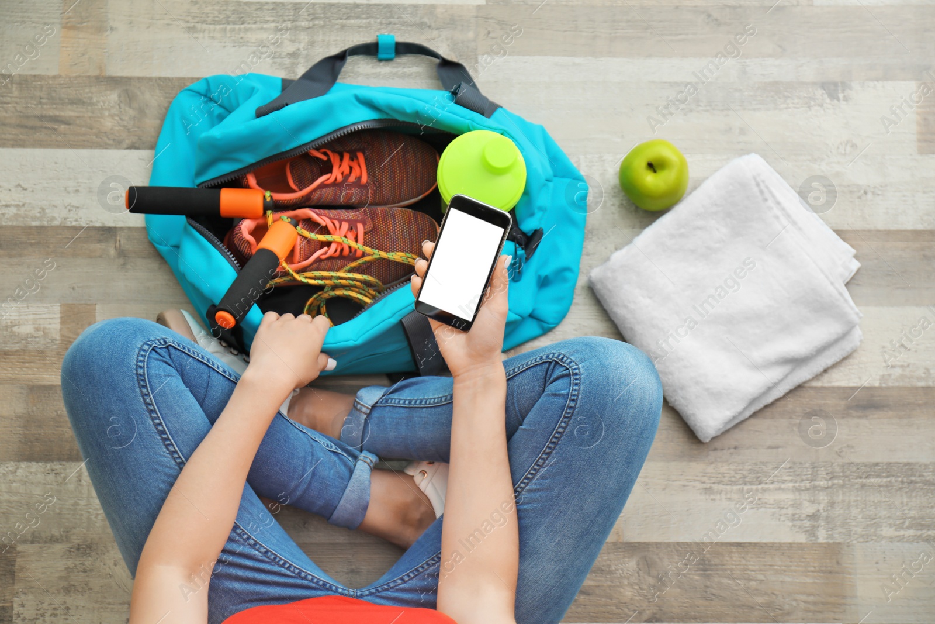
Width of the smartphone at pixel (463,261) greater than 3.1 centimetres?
Yes.

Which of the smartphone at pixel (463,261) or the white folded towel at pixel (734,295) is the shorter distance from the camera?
The smartphone.

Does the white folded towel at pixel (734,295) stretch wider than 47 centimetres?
No.

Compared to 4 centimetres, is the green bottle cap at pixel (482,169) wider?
Yes.

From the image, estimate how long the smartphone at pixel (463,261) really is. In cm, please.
Approx. 12.5 centimetres.

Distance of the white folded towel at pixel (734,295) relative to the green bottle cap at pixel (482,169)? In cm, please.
Approx. 34.5 centimetres.

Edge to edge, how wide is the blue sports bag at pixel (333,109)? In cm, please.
Approx. 49.2 centimetres.

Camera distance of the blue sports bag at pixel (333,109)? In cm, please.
Approx. 77.0 centimetres.

